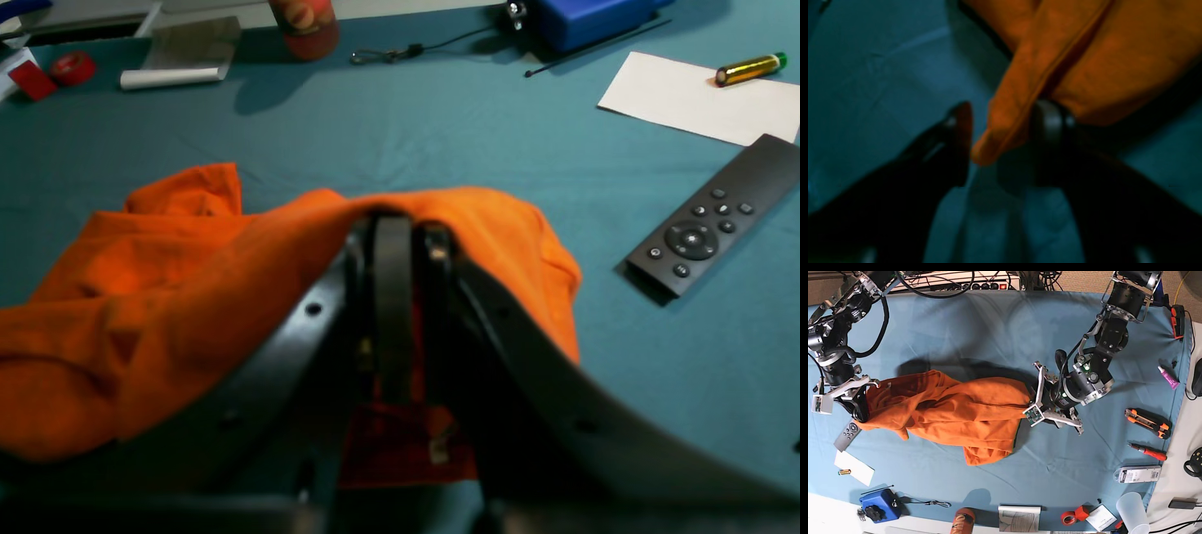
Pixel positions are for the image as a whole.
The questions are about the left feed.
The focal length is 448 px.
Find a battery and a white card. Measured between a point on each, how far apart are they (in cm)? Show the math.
Battery: at (752, 68), depth ≈ 36.4 cm
White card: at (703, 103), depth ≈ 36.3 cm
Offset in the image plane ≈ 5.1 cm
Depth offset = 36.4 - 36.3 = 0.1 cm
Straight-line distance = sqrt(offset in the image plane^2 + depth offset^2) = sqrt(5.1^2 + 0.1^2) = 5.1 cm
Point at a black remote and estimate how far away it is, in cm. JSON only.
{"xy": [719, 228], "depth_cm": 29.6}
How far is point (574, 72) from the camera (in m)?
0.400
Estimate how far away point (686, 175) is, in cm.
33.3
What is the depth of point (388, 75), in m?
0.433
